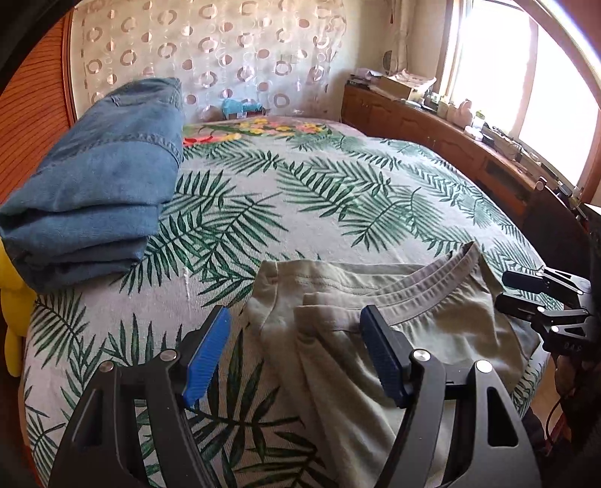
| the palm-leaf bedspread at 338,195 depth (from camera) | 24.2 centimeters |
| the point at 236,194 camera distance | 22.7 centimeters |
| the cluttered wooden cabinet at 432,128 observed depth | 118.3 centimeters |
| the point at 246,194 observed depth | 22.9 centimeters |
| depth reading for the point at 277,333 | 11.9 centimeters |
